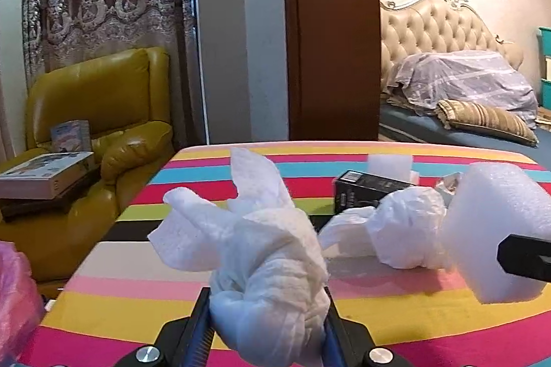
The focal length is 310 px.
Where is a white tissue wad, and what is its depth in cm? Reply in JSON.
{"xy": [268, 302], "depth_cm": 9.1}
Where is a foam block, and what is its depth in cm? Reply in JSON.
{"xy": [496, 201], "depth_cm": 12.7}
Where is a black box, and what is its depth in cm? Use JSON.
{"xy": [354, 187], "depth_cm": 31.1}
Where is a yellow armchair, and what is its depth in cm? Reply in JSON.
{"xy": [121, 92], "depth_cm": 127.5}
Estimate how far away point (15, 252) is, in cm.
23.2
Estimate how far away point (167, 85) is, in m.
1.439
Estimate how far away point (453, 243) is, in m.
0.166
